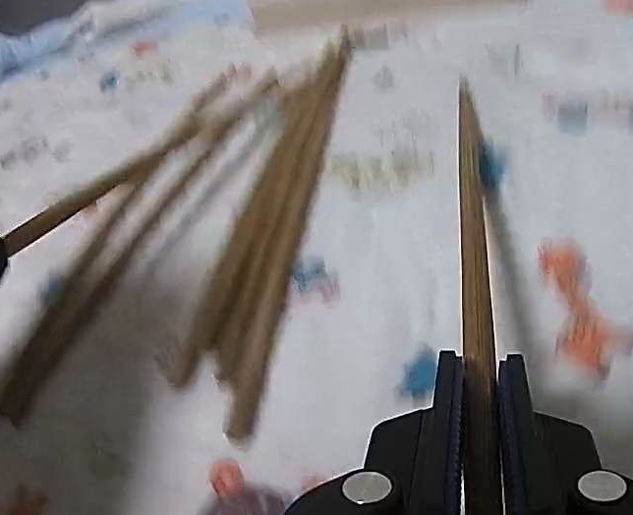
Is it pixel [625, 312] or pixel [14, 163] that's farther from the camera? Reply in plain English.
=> It's pixel [14, 163].
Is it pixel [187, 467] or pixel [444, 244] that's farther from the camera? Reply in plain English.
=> It's pixel [444, 244].
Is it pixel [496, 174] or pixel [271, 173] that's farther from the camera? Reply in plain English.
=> It's pixel [271, 173].
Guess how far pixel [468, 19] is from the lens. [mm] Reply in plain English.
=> I'd estimate 345 mm.
